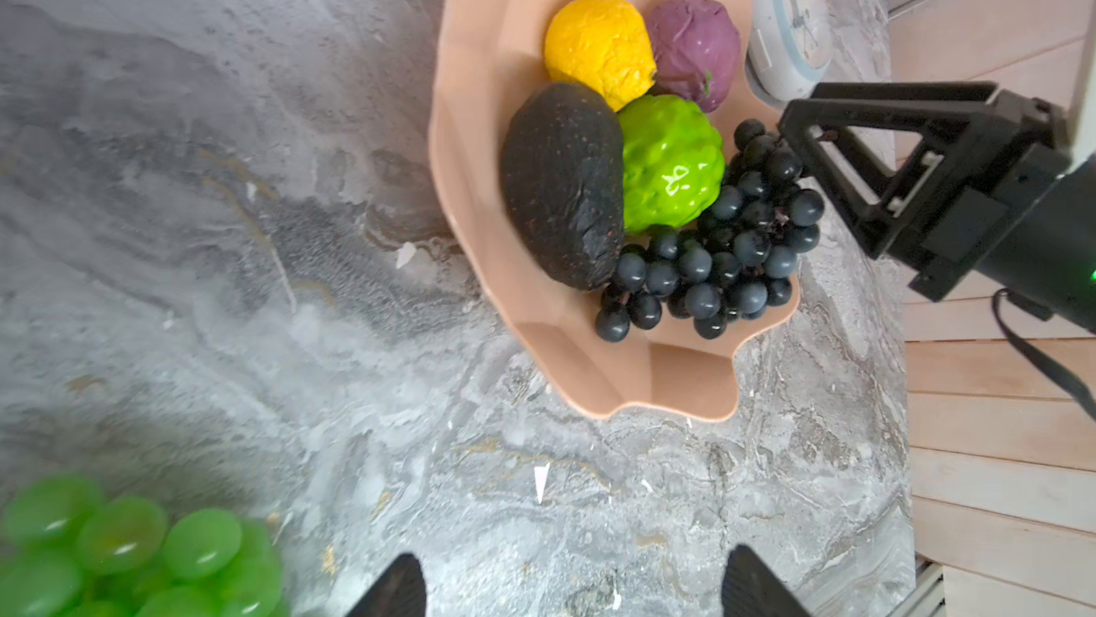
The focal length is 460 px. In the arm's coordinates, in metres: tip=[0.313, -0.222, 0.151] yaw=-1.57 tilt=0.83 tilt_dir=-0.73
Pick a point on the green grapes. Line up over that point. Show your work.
Green grapes: at (122, 592)
Going straight down, the gripper lands at: (384, 465)
Offset right in the picture ≈ -0.078 m
Offset up in the picture ≈ -0.018 m
Picture right, in the arm's axes = (cos(yaw), sin(yaw)) = (cos(-1.57), sin(-1.57)) = (0.001, -1.000)
Picture up, in the arm's axes = (-sin(yaw), cos(yaw)) = (1.000, 0.001)
Move = offset right × picture right + offset up × picture up = -0.078 × (0.001, -1.000) + (-0.018) × (1.000, 0.001) = (-0.018, 0.078) m
Target = tip + move = (0.313, -0.222) + (-0.018, 0.078) = (0.295, -0.144) m
Length of the move = √((-0.018)² + 0.078²) = 0.080 m
Already lined up (within 0.02 m)? 0.080 ≥ 0.02, so no
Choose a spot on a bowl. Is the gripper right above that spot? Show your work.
Bowl: at (491, 31)
Going straight down, the gripper lands at: (384, 465)
Offset right in the picture ≈ 0.028 m
Offset up in the picture ≈ 0.181 m
Picture right, in the arm's axes = (cos(yaw), sin(yaw)) = (cos(-1.57), sin(-1.57)) = (0.001, -1.000)
Picture up, in the arm's axes = (-sin(yaw), cos(yaw)) = (1.000, 0.001)
Move = offset right × picture right + offset up × picture up = 0.028 × (0.001, -1.000) + 0.181 × (1.000, 0.001) = (0.181, -0.028) m
Target = tip + move = (0.313, -0.222) + (0.181, -0.028) = (0.494, -0.250) m
Length of the move = √(0.181² + (-0.028)²) = 0.183 m
Lined up (within 0.02 m)? 0.183 ≥ 0.02, so no
